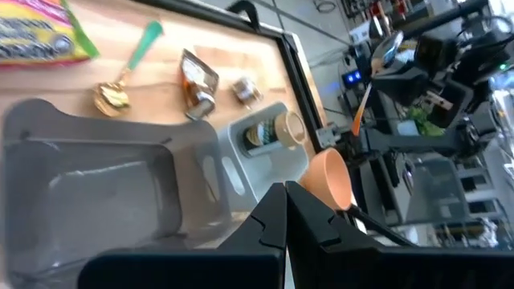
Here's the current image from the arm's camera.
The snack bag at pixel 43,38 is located two hundred eighty-two millimetres from the end effector's fingertips.
